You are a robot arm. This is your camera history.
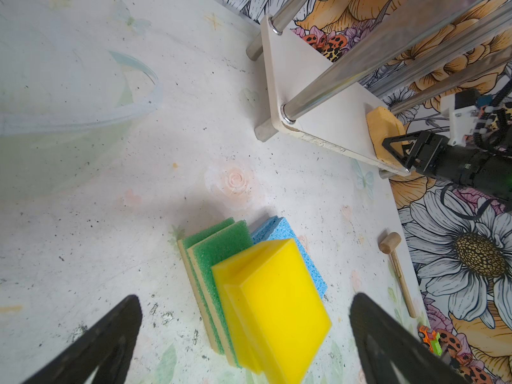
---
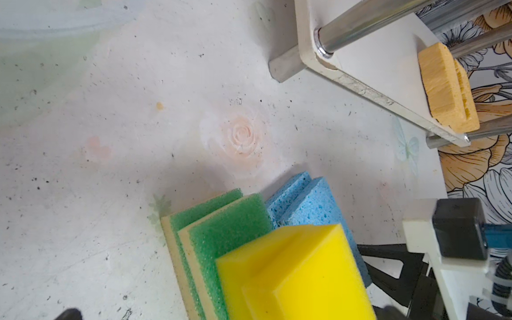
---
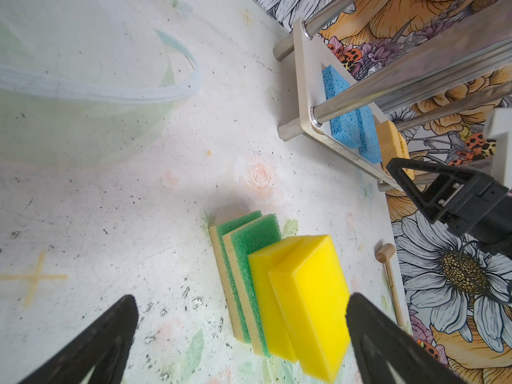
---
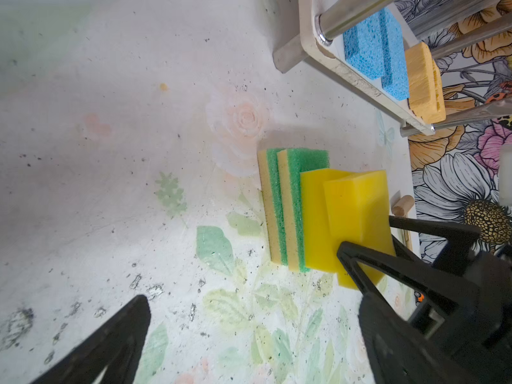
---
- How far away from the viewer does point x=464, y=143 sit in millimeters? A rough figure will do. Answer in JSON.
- {"estimate_mm": 561}
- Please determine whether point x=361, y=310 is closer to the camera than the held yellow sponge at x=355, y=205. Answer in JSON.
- {"estimate": true}
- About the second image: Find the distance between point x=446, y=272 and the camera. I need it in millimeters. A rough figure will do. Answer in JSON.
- {"estimate_mm": 226}
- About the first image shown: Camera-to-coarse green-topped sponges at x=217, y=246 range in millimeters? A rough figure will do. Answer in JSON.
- {"estimate_mm": 219}
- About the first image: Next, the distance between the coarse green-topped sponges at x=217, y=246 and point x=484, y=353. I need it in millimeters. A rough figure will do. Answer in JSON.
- {"estimate_mm": 773}
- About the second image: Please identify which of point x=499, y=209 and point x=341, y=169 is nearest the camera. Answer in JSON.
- {"estimate": "point x=341, y=169"}
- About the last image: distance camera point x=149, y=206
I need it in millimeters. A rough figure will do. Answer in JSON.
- {"estimate_mm": 164}
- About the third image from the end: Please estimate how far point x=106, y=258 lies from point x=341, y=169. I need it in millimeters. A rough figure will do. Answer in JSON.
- {"estimate_mm": 302}
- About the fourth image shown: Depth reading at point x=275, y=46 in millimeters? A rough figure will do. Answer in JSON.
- {"estimate_mm": 268}
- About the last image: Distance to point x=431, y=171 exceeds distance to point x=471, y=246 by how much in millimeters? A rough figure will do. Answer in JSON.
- {"estimate_mm": 440}
